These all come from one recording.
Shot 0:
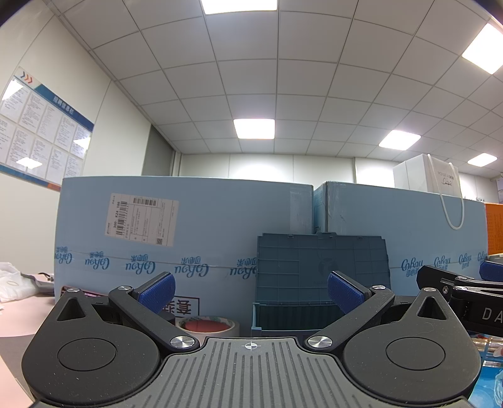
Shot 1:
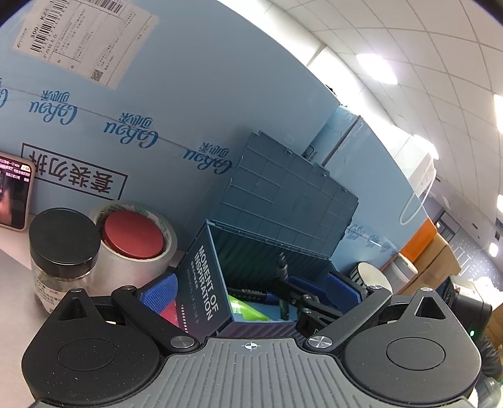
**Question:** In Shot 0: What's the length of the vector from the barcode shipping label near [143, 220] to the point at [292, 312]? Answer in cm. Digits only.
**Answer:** 26.9

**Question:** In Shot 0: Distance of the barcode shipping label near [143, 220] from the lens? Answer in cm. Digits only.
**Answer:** 35.4

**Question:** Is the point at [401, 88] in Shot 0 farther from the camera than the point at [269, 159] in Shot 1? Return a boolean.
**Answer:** True

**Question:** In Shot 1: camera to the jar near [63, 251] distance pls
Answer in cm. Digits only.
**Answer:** 11.5

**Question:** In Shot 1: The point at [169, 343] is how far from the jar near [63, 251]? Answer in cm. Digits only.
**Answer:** 11.4

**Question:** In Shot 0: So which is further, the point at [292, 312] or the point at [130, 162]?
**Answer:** point at [130, 162]

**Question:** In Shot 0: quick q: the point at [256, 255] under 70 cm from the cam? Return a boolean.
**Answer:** True

